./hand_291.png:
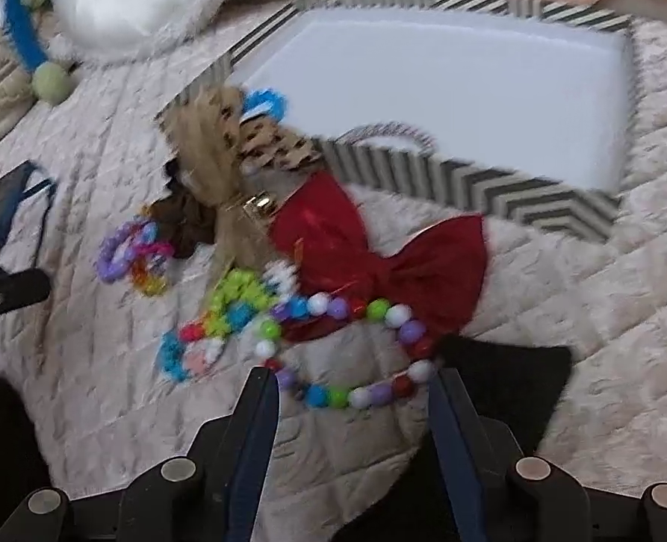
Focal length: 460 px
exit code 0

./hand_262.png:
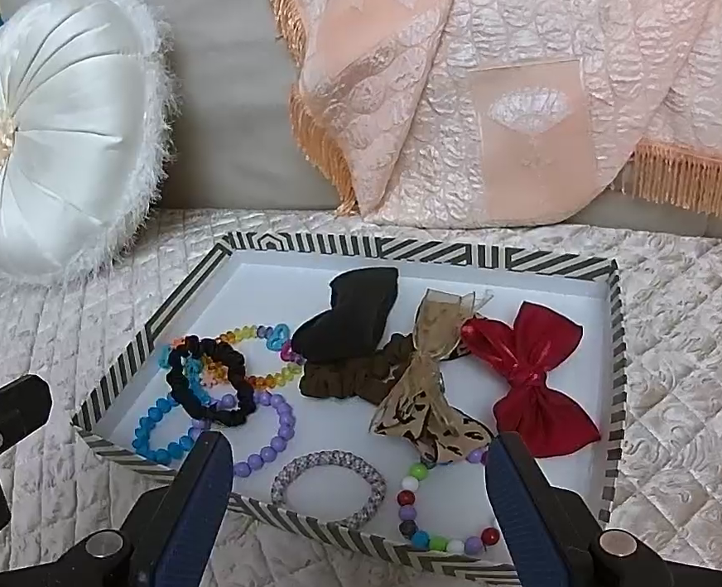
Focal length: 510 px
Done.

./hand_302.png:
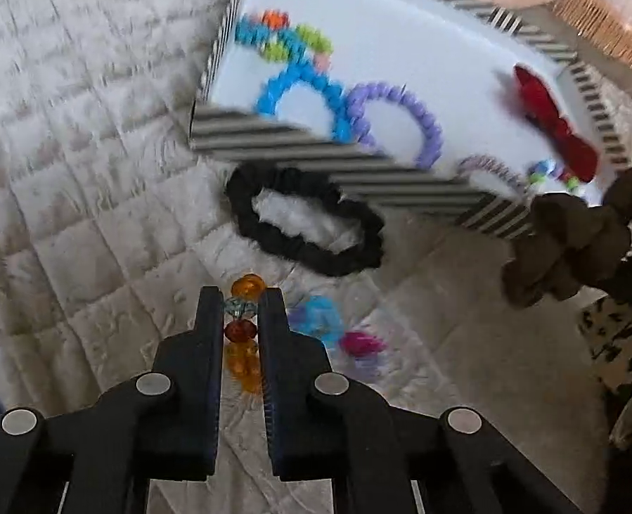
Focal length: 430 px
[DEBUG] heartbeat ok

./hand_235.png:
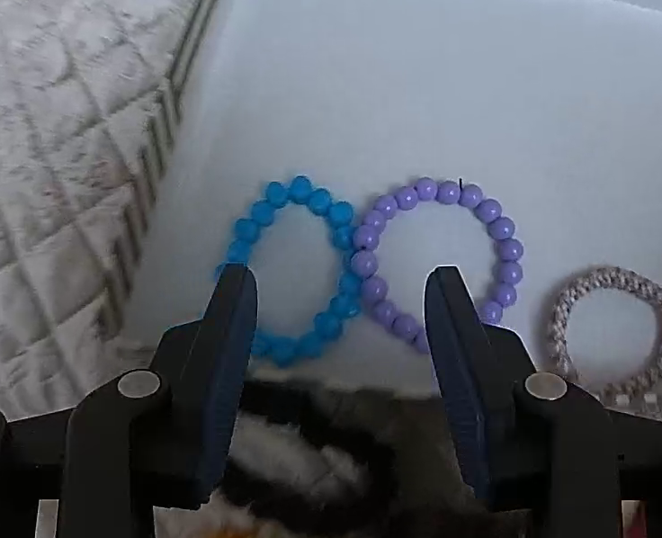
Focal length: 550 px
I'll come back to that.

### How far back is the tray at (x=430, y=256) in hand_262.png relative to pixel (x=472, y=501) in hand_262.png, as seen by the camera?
13.6 centimetres

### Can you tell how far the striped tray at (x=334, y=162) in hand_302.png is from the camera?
19.5 centimetres

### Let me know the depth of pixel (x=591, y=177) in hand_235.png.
22.3 centimetres

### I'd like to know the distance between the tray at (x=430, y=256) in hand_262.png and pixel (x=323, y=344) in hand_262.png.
12.5 centimetres

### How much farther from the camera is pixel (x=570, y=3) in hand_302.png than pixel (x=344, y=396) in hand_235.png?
20.2 centimetres

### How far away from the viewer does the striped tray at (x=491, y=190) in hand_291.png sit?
22.0 centimetres

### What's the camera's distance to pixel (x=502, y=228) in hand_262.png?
45.7 centimetres

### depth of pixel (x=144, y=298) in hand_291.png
26.2 centimetres

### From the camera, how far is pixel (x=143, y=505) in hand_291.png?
6.6 centimetres

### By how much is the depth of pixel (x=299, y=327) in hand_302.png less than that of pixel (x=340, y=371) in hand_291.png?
2.9 centimetres

